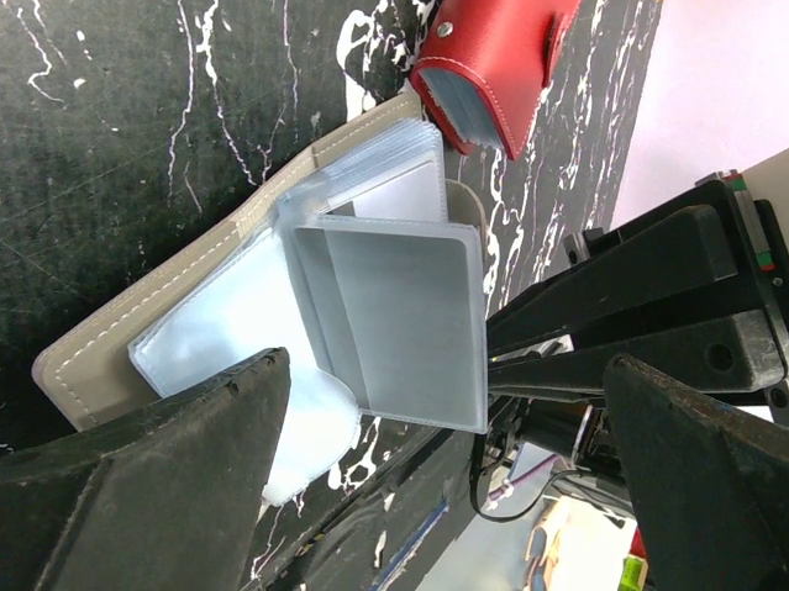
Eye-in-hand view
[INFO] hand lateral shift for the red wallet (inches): 0.6 to the right
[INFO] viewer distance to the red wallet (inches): 7.9
